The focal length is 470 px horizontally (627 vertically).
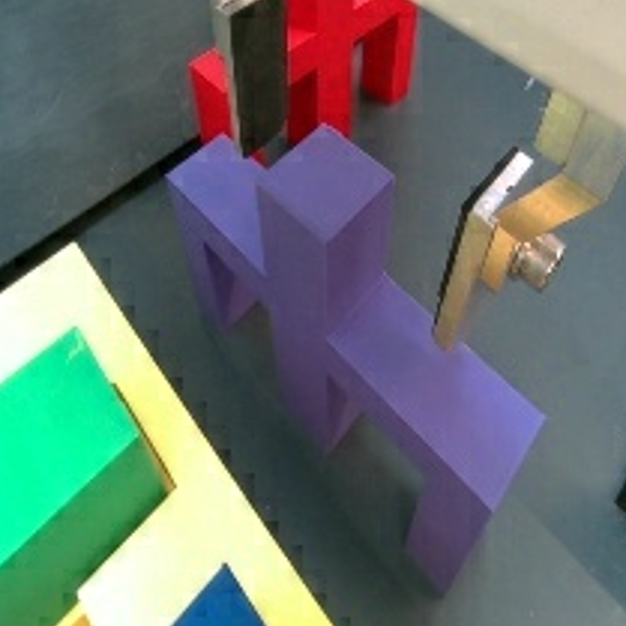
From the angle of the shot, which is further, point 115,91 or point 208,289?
point 115,91

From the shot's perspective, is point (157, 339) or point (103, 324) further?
point (157, 339)

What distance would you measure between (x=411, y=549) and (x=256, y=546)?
74mm

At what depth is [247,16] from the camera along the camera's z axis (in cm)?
12.3

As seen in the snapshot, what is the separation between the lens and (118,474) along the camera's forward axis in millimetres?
125

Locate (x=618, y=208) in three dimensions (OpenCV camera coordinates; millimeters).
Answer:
(187, -48, 282)

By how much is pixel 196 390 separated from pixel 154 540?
92 millimetres

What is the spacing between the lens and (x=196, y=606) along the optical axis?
103 mm

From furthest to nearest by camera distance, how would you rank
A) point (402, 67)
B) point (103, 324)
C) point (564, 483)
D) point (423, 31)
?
1. point (423, 31)
2. point (402, 67)
3. point (564, 483)
4. point (103, 324)

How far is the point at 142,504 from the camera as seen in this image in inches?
5.49

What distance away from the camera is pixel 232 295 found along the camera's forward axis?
0.763 feet

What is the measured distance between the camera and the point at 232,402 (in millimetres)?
222

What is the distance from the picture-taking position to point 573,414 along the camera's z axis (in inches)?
8.47

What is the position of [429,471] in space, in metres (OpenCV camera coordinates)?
(0.036, 0.036, 0.143)

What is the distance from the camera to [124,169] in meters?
0.282

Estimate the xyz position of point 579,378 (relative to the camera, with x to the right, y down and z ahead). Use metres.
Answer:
(0.129, 0.024, 0.224)

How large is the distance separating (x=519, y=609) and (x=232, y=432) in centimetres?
12.9

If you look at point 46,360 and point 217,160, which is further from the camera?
point 217,160

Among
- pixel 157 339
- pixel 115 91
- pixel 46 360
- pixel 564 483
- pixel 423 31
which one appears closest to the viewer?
pixel 46 360

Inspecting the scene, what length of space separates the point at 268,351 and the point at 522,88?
253 mm

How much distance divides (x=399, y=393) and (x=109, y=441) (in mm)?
83

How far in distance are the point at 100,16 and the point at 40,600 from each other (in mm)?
246

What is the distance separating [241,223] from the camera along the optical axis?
0.594 feet
